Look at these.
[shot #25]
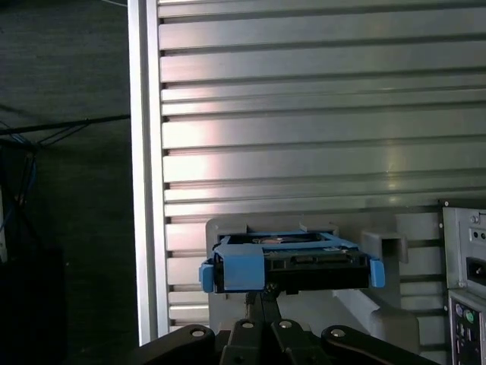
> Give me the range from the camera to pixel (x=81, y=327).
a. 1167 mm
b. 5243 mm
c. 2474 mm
a
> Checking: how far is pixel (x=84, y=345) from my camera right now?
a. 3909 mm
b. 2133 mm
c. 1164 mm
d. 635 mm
c
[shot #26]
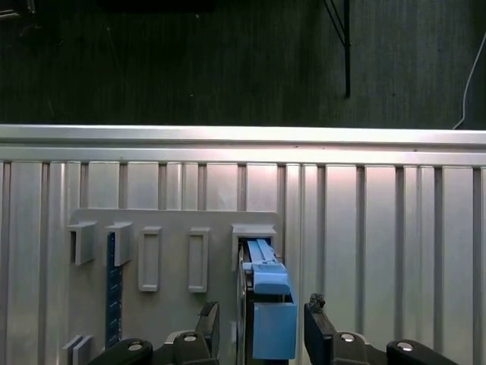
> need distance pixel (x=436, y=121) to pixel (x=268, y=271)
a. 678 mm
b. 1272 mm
b
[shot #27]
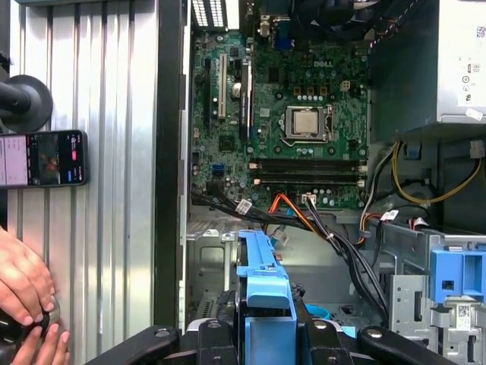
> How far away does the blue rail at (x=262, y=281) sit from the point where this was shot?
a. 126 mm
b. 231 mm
a
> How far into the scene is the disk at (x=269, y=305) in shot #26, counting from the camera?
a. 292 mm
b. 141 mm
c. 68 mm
b
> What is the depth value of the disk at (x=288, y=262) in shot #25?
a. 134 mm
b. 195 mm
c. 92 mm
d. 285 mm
b
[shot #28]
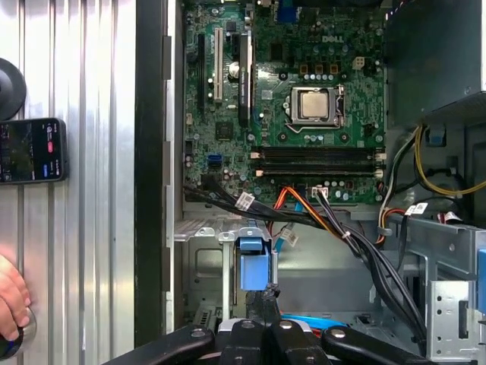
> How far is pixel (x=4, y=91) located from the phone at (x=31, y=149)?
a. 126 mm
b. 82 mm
b
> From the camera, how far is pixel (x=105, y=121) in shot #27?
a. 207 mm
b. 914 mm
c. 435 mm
c
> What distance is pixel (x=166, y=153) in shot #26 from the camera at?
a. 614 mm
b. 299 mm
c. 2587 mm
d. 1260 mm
b
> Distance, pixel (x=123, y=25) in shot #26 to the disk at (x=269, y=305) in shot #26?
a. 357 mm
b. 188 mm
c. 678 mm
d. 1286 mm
d
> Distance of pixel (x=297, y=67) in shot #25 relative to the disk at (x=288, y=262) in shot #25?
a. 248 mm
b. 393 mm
a
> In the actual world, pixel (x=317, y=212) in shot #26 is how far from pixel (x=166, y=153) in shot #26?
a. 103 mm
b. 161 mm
b
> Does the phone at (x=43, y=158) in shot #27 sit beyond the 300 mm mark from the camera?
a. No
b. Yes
b
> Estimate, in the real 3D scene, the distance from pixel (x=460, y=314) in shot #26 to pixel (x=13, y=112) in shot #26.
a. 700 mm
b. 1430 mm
b
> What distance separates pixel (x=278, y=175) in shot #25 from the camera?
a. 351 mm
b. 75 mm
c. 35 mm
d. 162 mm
a
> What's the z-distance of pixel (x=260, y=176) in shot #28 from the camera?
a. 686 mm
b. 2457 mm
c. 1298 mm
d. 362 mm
d
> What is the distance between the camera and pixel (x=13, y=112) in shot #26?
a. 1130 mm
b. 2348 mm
a
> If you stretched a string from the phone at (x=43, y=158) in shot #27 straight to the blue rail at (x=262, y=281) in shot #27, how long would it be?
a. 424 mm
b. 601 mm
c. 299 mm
a
